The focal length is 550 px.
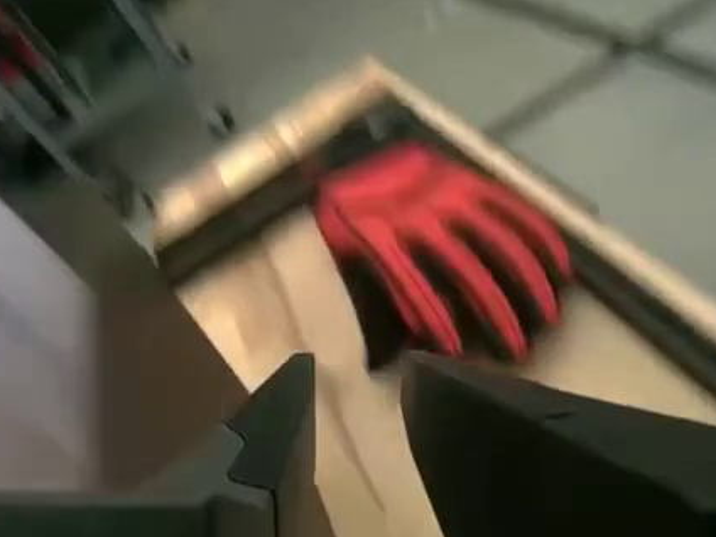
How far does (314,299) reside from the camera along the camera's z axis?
460mm

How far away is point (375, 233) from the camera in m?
0.37

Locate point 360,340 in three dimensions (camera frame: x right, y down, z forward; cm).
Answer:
(0.1, 5.4, 41.4)

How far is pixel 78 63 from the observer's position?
112.01 inches

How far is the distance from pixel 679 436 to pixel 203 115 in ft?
8.92

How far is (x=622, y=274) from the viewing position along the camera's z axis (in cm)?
35.2

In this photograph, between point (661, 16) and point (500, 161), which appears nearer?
point (500, 161)

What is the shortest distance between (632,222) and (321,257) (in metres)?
1.07

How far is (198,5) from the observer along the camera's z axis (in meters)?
3.74

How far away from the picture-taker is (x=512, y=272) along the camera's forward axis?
0.34 m

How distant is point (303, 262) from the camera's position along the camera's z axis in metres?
0.49

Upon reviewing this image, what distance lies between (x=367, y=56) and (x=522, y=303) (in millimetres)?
2170

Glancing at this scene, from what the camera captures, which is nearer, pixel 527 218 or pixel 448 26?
pixel 527 218

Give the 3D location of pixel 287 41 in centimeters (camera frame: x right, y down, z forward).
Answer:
(-35.6, -113.6, 272.4)

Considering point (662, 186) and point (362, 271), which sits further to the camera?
point (662, 186)

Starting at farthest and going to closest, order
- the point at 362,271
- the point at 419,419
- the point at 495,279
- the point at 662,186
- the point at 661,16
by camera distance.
the point at 661,16
the point at 662,186
the point at 362,271
the point at 495,279
the point at 419,419

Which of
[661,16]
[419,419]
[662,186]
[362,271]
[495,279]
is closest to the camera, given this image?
[419,419]

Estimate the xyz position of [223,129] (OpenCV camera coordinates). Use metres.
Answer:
(-0.585, -0.603, 2.330)

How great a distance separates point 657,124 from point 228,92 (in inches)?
73.93

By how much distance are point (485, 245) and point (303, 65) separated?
2351 mm

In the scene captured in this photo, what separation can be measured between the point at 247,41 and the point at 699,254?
2.48 metres

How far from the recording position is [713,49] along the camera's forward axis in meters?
1.59

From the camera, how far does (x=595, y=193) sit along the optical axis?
1421mm
